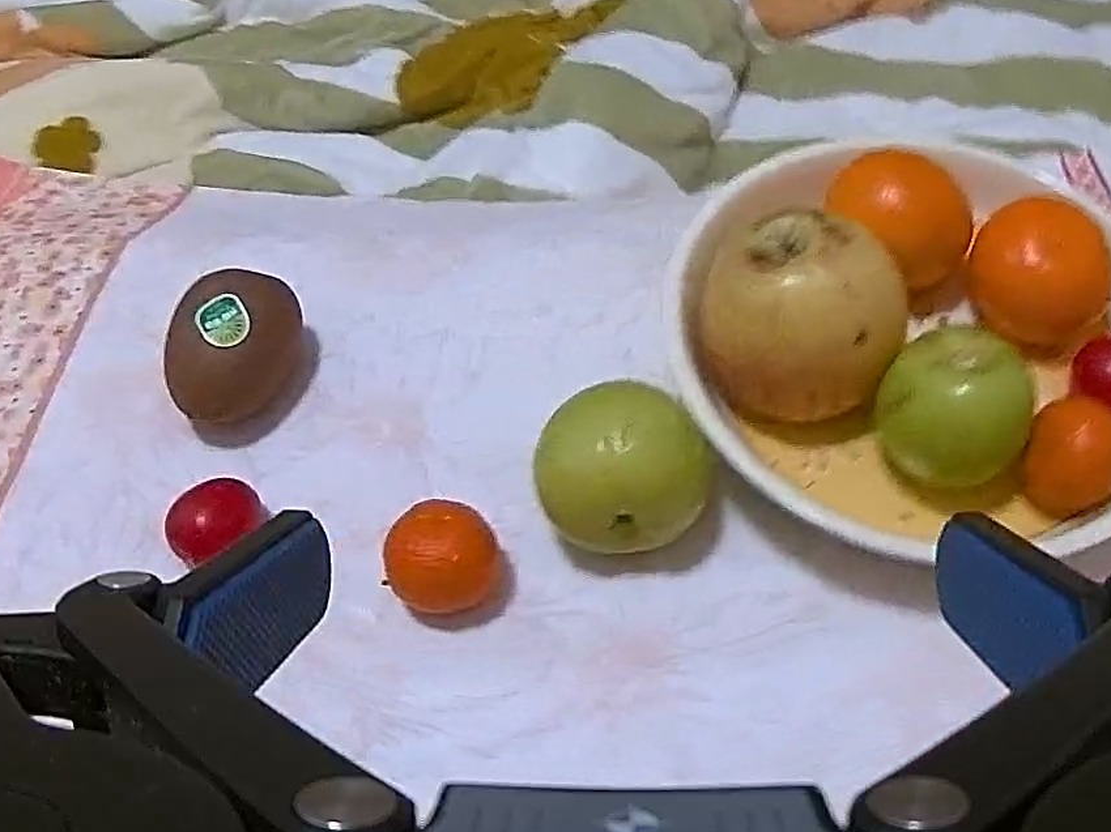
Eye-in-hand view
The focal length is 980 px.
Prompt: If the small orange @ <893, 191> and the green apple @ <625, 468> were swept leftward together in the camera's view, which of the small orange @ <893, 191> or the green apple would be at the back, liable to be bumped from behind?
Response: the small orange

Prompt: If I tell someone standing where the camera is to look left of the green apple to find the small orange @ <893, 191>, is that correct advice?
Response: no

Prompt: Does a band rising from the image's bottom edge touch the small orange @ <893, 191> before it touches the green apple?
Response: no

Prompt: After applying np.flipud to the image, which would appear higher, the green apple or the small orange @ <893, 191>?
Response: the green apple

